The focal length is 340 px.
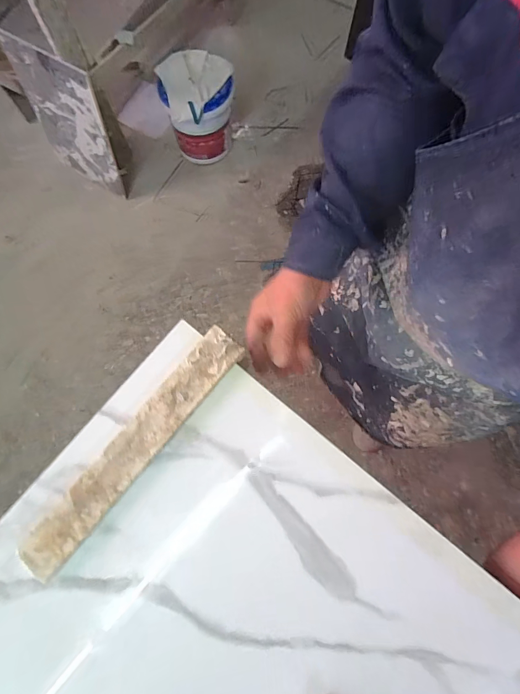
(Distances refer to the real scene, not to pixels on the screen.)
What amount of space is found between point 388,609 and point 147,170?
5.214 ft

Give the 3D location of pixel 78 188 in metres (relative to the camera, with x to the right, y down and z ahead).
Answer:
(-0.751, -0.655, 1.392)

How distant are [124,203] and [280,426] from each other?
135.7 centimetres

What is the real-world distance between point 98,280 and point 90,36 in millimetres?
1520

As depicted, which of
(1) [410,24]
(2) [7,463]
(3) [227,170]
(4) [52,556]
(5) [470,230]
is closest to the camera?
(5) [470,230]

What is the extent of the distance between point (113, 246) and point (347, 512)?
1.31 meters

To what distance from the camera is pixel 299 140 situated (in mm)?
1478

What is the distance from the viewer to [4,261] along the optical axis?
4.283 feet

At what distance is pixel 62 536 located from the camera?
1.015 ft

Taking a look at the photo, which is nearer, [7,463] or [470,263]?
[470,263]

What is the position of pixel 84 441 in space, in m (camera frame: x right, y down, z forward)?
(-0.180, 0.097, 0.345)

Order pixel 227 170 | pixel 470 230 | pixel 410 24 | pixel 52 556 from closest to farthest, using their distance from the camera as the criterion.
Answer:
pixel 470 230
pixel 410 24
pixel 52 556
pixel 227 170

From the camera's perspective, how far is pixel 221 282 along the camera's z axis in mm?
1327

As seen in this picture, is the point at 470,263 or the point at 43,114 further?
the point at 43,114

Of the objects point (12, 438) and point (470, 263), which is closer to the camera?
point (470, 263)

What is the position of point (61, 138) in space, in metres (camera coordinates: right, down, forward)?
(-0.747, -0.784, 1.263)

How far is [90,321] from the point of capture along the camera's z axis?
1.27 meters

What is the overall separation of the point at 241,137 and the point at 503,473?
1.64 m

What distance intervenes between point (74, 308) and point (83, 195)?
19.51 inches

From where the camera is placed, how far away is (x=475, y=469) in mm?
1217

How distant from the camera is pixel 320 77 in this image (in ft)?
4.98

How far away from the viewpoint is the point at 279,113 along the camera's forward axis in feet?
4.93

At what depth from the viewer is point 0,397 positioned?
1199mm
